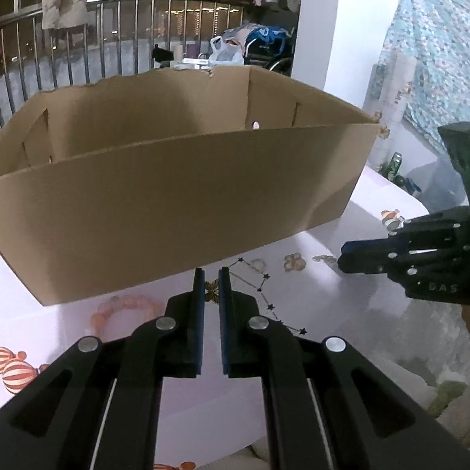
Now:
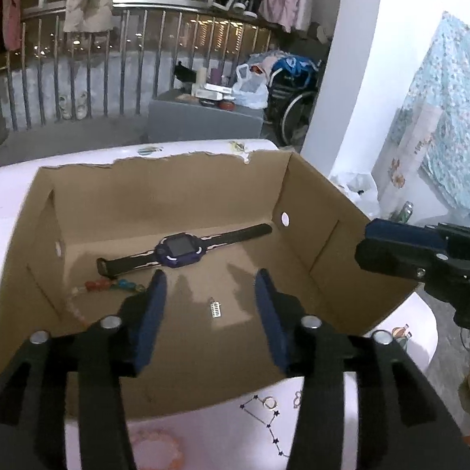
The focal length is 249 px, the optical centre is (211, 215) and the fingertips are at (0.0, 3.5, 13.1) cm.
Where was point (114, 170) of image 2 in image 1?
[98, 87]
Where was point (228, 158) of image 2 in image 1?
[194, 72]
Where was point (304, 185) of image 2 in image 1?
[264, 89]
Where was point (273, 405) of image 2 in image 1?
[262, 267]
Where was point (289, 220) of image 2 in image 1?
[259, 125]
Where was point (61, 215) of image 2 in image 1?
[53, 134]
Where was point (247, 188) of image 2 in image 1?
[217, 101]
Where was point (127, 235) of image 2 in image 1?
[112, 147]
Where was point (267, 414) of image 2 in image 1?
[256, 277]
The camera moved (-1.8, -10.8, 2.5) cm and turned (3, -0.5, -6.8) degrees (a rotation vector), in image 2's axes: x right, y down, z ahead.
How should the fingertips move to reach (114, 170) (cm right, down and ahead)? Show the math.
Same point in image 1: (98, 87)
Lens distortion: too large to triangulate
Depth ≈ 23.0 cm
Right of the camera ≈ -9.5 cm
Down from the camera ≈ -4.4 cm
From the fingertips = (right, down, depth) − fingertips = (-9.5, -4.4, 23.0) − (0.0, 3.5, 13.1) = (-9.5, -7.9, 9.9) cm
Between the fingers? no
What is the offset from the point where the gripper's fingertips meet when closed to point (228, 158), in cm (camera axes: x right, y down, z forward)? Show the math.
Same point in image 1: (194, 72)
Lens distortion: too large to triangulate
Depth ≈ 26.9 cm
Right of the camera = (x − centre x) × depth / focal length = (228 − 211) × 26.9 / 249 = 1.8 cm
Down from the camera = (y − centre y) × depth / focal length = (158 − 215) × 26.9 / 249 = -6.2 cm
From the fingertips = (right, down, depth) − fingertips = (1.8, -6.2, 26.9) − (0.0, 3.5, 13.1) = (1.8, -9.7, 13.8) cm
Between the fingers? no
